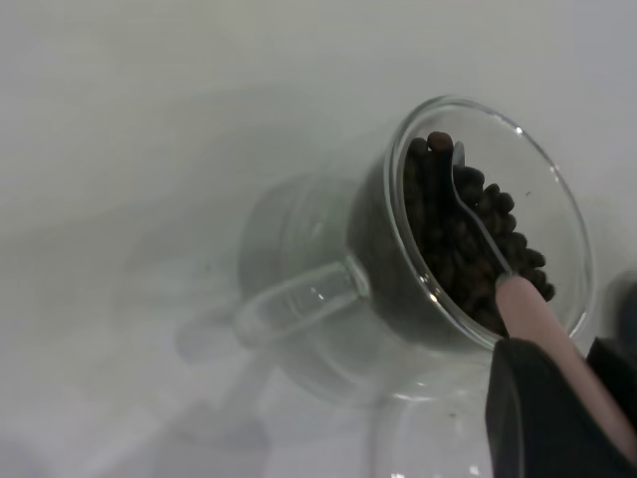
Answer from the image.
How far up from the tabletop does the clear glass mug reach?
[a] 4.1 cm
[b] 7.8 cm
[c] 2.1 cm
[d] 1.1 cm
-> b
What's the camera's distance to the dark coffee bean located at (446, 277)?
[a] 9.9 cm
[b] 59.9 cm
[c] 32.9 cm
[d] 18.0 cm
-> d
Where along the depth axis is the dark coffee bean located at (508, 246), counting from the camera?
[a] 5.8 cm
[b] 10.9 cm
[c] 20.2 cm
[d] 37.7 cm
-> c
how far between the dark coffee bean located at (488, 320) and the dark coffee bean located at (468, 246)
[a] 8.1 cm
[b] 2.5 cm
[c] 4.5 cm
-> b
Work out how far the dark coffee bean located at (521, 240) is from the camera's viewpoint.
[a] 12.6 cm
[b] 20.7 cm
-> b
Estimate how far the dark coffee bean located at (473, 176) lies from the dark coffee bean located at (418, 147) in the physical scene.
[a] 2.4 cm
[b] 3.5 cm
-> a
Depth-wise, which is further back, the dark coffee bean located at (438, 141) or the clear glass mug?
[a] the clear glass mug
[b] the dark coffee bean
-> b
